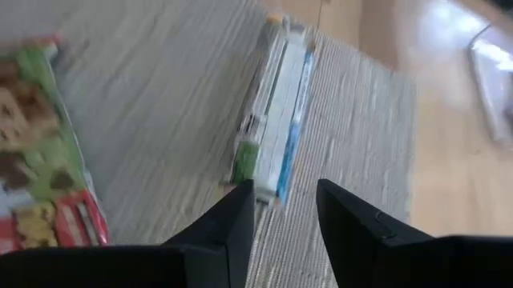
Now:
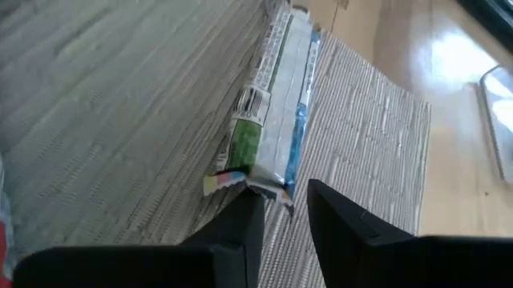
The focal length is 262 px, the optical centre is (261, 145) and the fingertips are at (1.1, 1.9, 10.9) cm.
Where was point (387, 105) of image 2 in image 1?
[376, 85]
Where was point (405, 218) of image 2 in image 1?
[398, 183]
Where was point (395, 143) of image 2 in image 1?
[385, 119]
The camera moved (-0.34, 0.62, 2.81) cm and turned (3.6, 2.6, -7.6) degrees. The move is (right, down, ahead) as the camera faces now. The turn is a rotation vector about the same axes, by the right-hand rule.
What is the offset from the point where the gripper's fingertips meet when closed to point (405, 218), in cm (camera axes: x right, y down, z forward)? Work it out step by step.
In image 1: (398, 183)
Lens distortion: small
Corrected for the turn = (398, 183) rotated by (-3.6, -2.6, 7.6) degrees = (378, 216)
Disparity in x = 378 - 405 = -27 px
Pixels from centre = 378 - 261 = 117 px
Depth = (focal length * move right - pixels from centre * move ahead) / disparity = (262 * (-0.34) - 117 * 2.81) / (-27) = (-89.08 - 328.77) / (-27) = -417.85 / (-27) = 15.5 cm
Right of the camera = (x - centre x) * depth / focal length = (405 - 261) * 15.5 / 262 = 8.5 cm
Down from the camera = (y - centre y) * depth / focal length = (218 - 145) * 15.5 / 262 = 4.3 cm
Offset = (right, down, depth) - fingertips = (8.5, 4.3, 15.5) - (1.1, 1.9, 10.9) = (7.4, 2.4, 4.6) cm
Between the fingers? no
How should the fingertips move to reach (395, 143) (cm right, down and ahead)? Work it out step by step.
In image 1: (385, 119)
Lens distortion: small
Corrected for the turn = (385, 119) rotated by (-3.6, -2.6, 7.6) degrees = (372, 151)
Disparity in x = 372 - 395 = -23 px
Pixels from centre = 372 - 261 = 111 px
Depth = (focal length * move right - pixels from centre * move ahead) / disparity = (262 * (-0.34) - 111 * 2.81) / (-23) = (-89.08 - 311.91) / (-23) = -400.99 / (-23) = 17.4 cm
Right of the camera = (x - centre x) * depth / focal length = (395 - 261) * 17.4 / 262 = 8.9 cm
Down from the camera = (y - centre y) * depth / focal length = (143 - 145) * 17.4 / 262 = -0.1 cm
Offset = (right, down, depth) - fingertips = (8.9, -0.1, 17.4) - (1.1, 1.9, 10.9) = (7.8, -2.0, 6.5) cm
Between the fingers? no
